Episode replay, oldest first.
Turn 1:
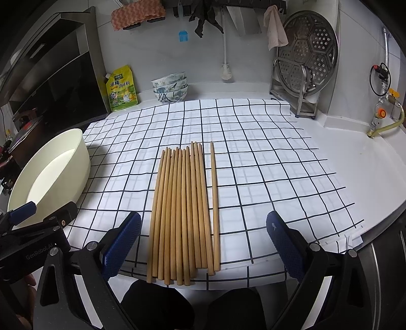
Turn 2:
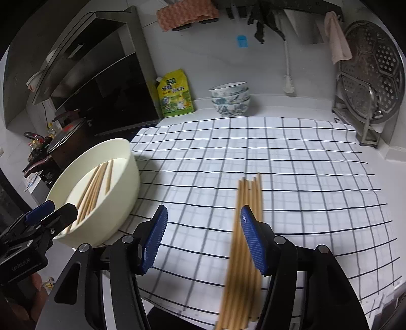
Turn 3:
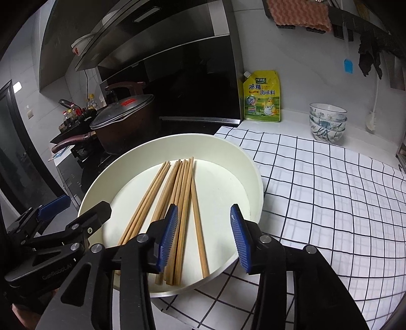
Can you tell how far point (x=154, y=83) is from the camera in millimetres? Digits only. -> 545
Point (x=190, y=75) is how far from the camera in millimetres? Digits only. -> 454
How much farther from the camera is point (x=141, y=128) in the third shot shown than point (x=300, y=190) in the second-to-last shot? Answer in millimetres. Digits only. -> 112
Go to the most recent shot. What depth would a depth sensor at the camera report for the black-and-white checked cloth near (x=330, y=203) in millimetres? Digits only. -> 208
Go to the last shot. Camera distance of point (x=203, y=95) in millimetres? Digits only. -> 488
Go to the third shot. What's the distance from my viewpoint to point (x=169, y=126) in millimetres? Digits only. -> 580
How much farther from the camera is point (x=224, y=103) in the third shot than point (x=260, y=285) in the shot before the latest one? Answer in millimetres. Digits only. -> 332
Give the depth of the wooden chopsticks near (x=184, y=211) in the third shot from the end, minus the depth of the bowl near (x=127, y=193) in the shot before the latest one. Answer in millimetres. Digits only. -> -35
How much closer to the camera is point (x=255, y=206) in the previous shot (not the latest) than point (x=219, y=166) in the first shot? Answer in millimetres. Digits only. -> 47
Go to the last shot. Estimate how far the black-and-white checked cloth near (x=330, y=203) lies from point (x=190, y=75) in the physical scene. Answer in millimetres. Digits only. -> 532
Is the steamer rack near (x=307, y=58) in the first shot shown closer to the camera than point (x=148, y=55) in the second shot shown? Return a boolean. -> True
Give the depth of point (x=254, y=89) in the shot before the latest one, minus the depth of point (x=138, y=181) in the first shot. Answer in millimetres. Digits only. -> 204
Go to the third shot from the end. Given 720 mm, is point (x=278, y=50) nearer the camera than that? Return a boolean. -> True
